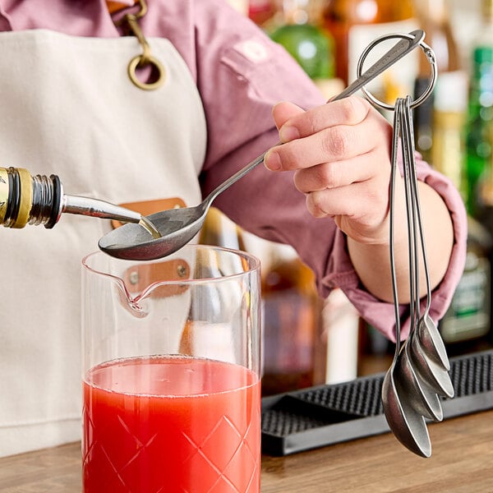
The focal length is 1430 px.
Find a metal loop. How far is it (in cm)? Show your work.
Location: (428, 57)
Opposite edges: (357, 71), (437, 71)
Apparent size = 437 - 357 = 80 px
Actual size ~ 4.2 cm
Distance = focal length * actual size / apparent size = 1430 * 4.2 / 80 = 75.1 cm
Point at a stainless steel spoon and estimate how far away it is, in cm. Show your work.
Location: (394, 375)
Opposite edges: (397, 101), (412, 451)
Apparent size = sqrt((412 - 397)**2 + (451 - 101)**2) = 350 px
Actual size ~ 18.5 cm
Distance = focal length * actual size / apparent size = 1430 * 18.5 / 350 = 75.6 cm
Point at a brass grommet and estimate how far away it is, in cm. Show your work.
Location: (145, 63)
Opposite edges: (131, 60), (162, 84)
Apparent size = sqrt((162 - 131)**2 + (84 - 60)**2) = 39 px
Actual size ~ 2.7 cm
Distance = focal length * actual size / apparent size = 1430 * 2.7 / 39 = 99.0 cm
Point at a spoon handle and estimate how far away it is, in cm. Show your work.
Location: (348, 91)
Opposite edges: (207, 200), (424, 32)
Apparent size = sqrt((424 - 207)**2 + (200 - 32)**2) = 274 px
Actual size ~ 14.2 cm
Distance = focal length * actual size / apparent size = 1430 * 14.2 / 274 = 74.1 cm
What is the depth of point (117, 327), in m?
0.73
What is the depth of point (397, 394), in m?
0.75
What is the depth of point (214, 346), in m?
0.72
